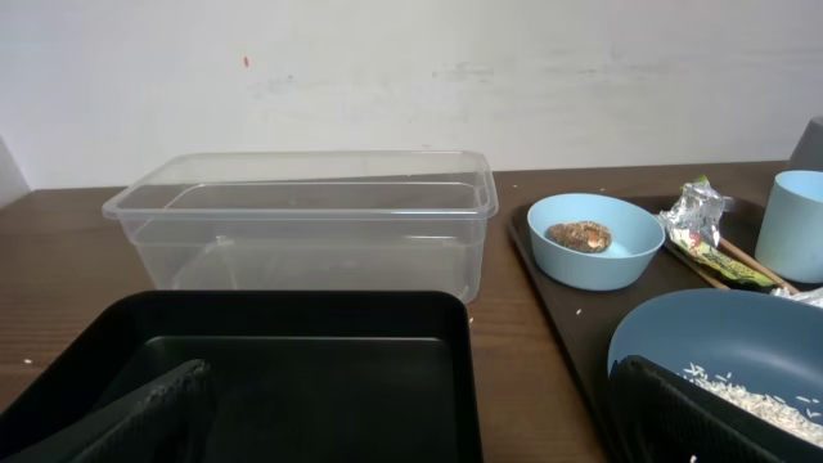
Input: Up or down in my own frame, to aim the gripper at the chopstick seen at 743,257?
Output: down
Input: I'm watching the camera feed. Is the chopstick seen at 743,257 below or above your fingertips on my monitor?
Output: Above.
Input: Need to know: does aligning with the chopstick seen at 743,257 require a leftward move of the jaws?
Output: No.
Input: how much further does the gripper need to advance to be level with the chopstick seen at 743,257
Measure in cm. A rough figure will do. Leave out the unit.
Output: 28
